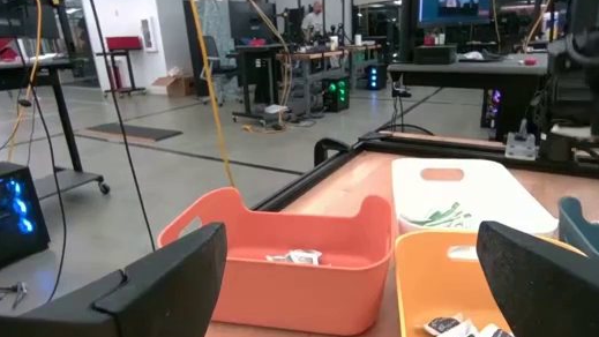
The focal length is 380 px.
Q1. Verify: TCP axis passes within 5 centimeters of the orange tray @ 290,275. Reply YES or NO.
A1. NO

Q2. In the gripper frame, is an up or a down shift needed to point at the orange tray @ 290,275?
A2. down

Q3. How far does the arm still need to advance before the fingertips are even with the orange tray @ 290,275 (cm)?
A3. 14.7 centimeters

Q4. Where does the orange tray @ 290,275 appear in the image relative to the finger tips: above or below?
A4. below

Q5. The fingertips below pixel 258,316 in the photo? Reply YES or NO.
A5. NO

